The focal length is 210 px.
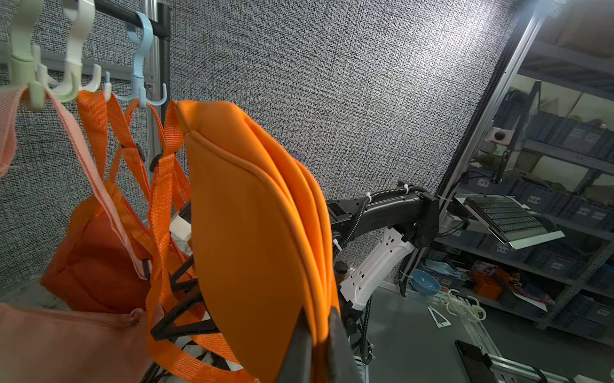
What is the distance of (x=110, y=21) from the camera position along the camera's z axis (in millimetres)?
551

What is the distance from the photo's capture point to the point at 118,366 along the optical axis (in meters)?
0.349

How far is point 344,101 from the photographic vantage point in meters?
0.656

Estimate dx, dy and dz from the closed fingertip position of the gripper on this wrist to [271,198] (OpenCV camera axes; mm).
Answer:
(-17, -49, -10)

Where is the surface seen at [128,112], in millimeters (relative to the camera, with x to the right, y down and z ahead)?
(-296, -125, 342)

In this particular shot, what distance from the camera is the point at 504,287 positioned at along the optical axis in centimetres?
190.5

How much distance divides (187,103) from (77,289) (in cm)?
43.1

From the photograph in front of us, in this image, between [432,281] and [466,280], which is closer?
[432,281]

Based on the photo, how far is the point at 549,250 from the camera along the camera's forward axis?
1.720 meters

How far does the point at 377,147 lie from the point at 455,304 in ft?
1.985

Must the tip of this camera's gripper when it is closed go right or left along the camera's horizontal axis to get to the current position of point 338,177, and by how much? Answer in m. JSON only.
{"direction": "right", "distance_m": 0.086}

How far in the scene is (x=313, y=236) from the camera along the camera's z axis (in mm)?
83

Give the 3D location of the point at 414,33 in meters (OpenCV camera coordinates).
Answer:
(0.271, -0.408, 0.576)

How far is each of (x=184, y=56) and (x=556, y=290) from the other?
2.992 metres

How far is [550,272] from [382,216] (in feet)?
7.532

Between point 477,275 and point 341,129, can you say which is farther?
point 477,275

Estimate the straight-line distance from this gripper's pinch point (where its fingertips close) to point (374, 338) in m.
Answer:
0.637

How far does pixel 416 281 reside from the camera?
829 mm

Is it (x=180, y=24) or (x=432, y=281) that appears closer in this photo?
(x=180, y=24)

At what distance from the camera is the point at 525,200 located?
62.85 inches

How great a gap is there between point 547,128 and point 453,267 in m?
1.239

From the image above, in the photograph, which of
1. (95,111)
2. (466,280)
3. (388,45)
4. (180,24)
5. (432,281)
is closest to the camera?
(95,111)

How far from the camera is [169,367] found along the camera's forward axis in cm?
29.2

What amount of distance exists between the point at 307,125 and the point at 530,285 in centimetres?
243.6

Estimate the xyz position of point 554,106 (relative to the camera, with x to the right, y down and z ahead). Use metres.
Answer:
(1.559, -0.546, 1.387)

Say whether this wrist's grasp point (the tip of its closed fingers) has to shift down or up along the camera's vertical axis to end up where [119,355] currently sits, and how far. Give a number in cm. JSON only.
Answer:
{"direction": "down", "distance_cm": 20.1}

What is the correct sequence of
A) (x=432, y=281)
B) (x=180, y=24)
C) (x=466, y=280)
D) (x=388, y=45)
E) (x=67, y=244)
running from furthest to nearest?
(x=466, y=280) > (x=432, y=281) > (x=180, y=24) > (x=388, y=45) > (x=67, y=244)
